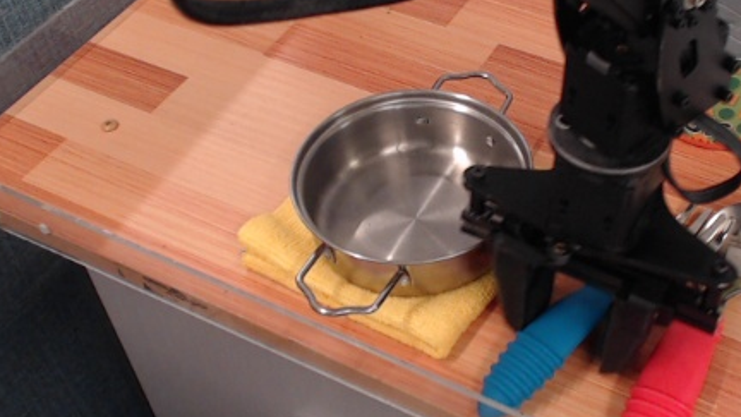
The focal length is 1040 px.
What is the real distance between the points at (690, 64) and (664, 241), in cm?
7.3
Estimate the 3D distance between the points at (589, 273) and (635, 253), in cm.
2.6
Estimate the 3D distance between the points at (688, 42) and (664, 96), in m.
0.018
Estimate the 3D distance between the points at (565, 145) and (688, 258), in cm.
6.5
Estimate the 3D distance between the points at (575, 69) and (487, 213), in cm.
9.4
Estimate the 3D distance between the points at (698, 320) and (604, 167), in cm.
7.8
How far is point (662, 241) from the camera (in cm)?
36.4
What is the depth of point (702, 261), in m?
0.357
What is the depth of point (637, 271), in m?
0.376
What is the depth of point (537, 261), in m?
0.389
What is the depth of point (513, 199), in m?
0.376
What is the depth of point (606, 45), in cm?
31.4
